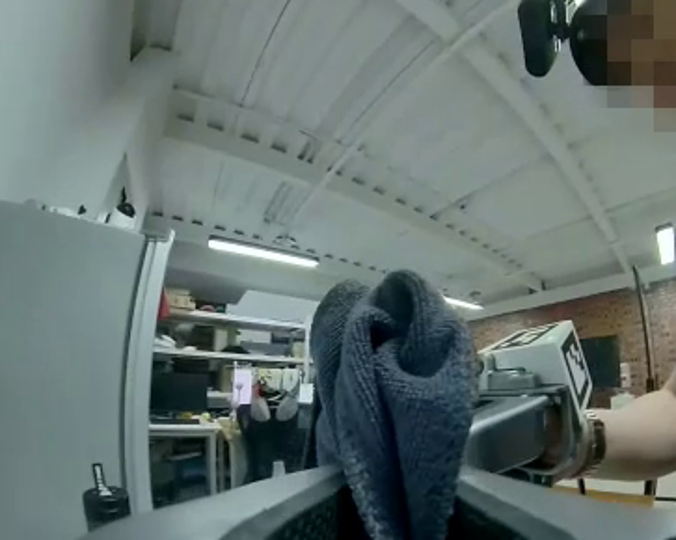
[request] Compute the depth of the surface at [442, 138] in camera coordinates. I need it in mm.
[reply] That's 2002 millimeters.
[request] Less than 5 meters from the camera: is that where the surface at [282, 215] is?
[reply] yes
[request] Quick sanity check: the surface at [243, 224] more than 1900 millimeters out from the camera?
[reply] yes
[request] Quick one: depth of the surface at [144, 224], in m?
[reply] Maybe 3.059 meters.
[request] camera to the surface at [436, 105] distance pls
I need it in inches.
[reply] About 68.9 inches.
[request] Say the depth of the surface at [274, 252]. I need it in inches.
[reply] The camera is 118.7 inches from the surface at [274, 252].
